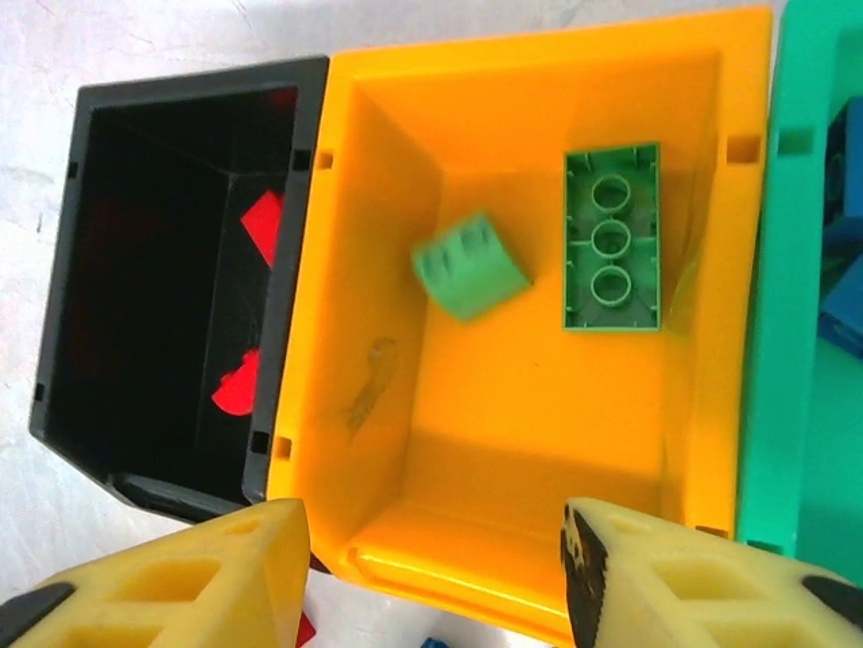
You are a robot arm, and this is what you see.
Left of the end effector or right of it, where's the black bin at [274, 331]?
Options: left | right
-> left
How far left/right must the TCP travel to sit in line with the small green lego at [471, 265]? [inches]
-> 0.6 in right
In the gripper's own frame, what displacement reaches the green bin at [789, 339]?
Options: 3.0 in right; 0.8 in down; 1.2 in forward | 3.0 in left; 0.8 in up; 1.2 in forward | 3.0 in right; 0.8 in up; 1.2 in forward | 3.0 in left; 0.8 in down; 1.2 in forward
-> 3.0 in right; 0.8 in up; 1.2 in forward
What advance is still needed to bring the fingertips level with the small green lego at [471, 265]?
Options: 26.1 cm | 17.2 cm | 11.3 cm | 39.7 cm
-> 11.3 cm
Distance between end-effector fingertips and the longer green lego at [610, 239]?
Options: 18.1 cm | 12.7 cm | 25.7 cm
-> 12.7 cm
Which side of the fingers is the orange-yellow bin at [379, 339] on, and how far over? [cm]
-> 1.9 cm left
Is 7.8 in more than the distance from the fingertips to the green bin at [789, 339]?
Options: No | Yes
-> Yes
